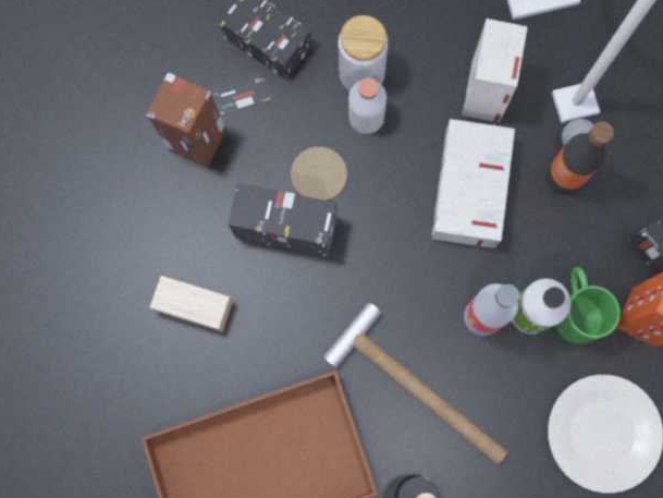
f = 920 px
Under 0.6 m from the camera, point x=404, y=392? (yes/no)
no
From this vantage point, how far off is point x=220, y=319? Tell me briefly.
Roughly 1.40 m.
How far into the scene is point x=222, y=274, counting from the camera? Tell me briefly.
Roughly 1.46 m from the viewpoint.
How long would a straight line from point x=274, y=19 to the bottle at x=579, y=159 be? Tell me briefly.
0.53 m or so.
